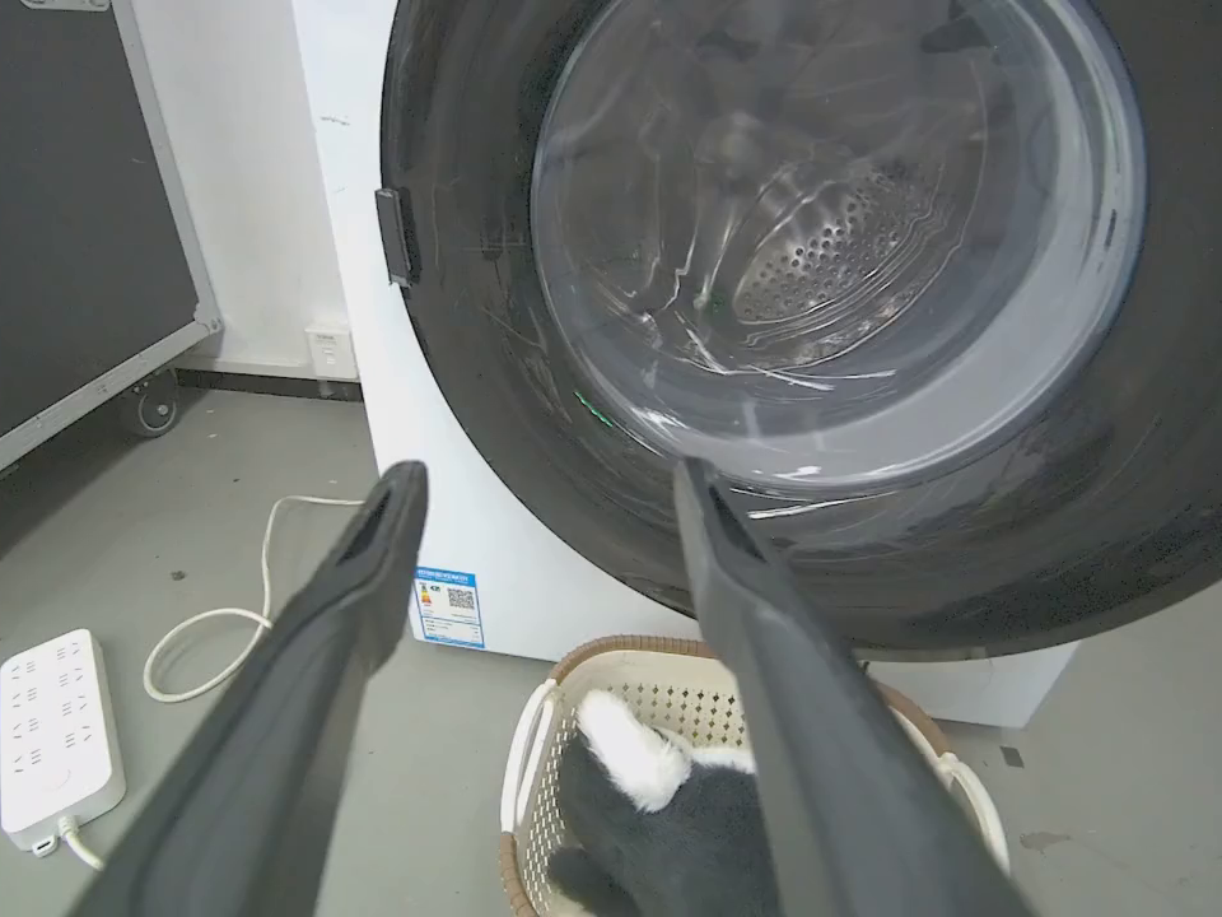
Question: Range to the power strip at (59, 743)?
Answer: 59.1 centimeters.

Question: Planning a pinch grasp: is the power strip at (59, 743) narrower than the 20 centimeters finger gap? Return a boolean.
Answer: True

